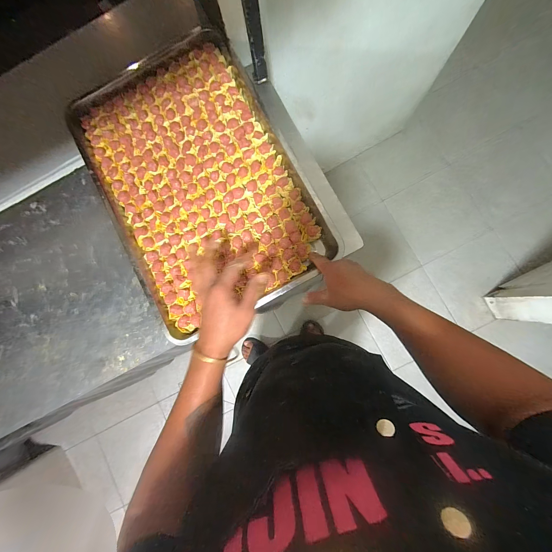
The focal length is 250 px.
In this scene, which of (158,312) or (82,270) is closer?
(158,312)

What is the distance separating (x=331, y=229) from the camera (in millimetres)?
474

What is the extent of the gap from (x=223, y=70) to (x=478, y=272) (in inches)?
55.14

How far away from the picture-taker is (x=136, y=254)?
1.666 feet

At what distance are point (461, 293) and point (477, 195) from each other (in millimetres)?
497

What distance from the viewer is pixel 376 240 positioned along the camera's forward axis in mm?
1246

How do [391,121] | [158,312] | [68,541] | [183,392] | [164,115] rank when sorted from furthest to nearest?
1. [68,541]
2. [391,121]
3. [164,115]
4. [158,312]
5. [183,392]

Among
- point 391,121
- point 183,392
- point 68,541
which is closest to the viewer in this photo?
point 183,392

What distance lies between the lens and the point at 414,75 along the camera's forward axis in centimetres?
90.6

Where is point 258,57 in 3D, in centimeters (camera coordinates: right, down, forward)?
(-3.7, -45.1, 50.8)

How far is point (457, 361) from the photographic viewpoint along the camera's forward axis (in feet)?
1.045

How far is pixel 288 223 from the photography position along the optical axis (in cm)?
49.0

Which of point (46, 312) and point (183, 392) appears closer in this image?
point (183, 392)

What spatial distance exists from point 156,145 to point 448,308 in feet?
4.442

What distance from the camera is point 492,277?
1221mm

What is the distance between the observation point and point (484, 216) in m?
1.230

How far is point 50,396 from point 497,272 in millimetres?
1750

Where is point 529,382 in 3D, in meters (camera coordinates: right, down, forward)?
(0.289, 0.121, 0.280)

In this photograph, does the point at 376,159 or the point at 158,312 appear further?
the point at 376,159

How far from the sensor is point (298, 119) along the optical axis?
806mm

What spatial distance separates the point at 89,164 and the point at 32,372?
0.469 metres

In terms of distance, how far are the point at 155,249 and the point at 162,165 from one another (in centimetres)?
18.3

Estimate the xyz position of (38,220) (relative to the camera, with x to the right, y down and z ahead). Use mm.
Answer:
(-559, -129, 576)
